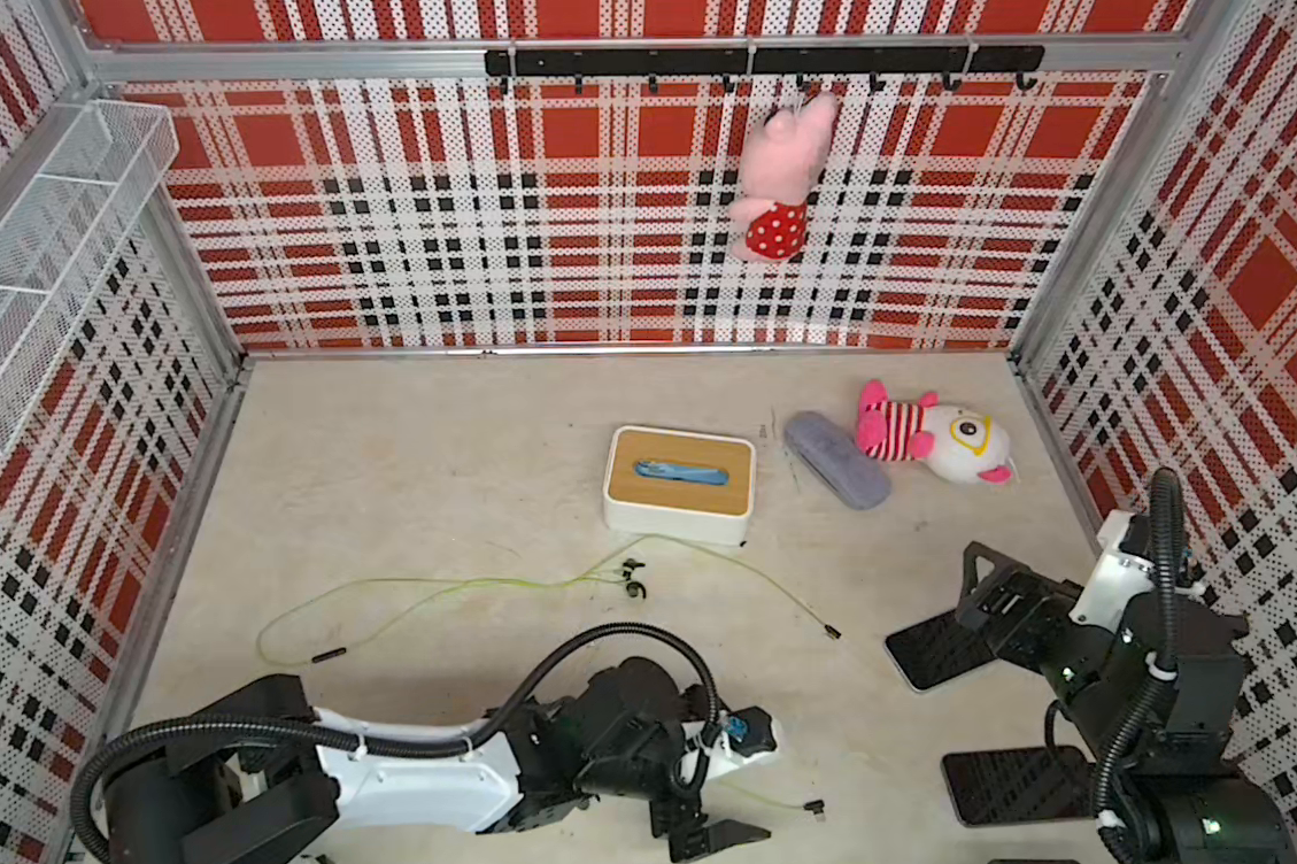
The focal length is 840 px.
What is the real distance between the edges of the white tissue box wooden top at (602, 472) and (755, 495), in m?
0.186
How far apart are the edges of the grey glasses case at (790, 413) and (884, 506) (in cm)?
17.4
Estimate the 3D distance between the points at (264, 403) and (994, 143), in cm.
101.4
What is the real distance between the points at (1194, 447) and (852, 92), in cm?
55.2
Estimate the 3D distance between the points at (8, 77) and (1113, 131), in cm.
120.0
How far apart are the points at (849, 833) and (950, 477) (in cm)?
43.5
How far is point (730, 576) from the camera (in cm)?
101.2
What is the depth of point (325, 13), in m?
0.890
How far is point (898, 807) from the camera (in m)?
0.843
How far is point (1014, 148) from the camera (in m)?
1.026
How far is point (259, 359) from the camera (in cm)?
126.6
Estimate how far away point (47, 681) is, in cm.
87.0
